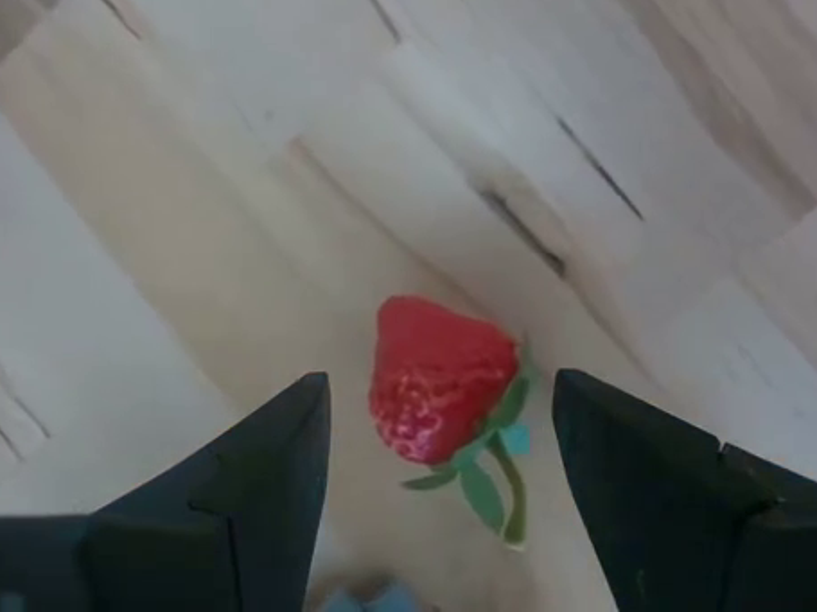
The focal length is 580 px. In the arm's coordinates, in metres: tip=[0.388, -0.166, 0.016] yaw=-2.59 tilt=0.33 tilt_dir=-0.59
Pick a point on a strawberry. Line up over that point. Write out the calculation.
Strawberry: pixel (439, 377)
Spot straight below the gripper: (446, 385)
Gap right in the image: about -0.001 m
Gap up in the image: about 0.002 m
Image right, in the arm's axes = (cos(yaw), sin(yaw)) = (cos(-2.59), sin(-2.59)) = (-0.852, -0.524)
Image up, in the arm's axes = (-sin(yaw), cos(yaw)) = (0.524, -0.852)
Move = gap right * image right + gap up * image up = -0.001 * (-0.852, -0.524) + 0.002 * (0.524, -0.852) = (0.002, -0.001) m
Target = tip + move = (0.388, -0.166) + (0.002, -0.001) = (0.390, -0.167) m
Length of the move = sqrt(0.002^2 + (-0.001)^2) = 0.002 m
Lined up before the move (within 0.02 m)? 0.002 < 0.02, so yes
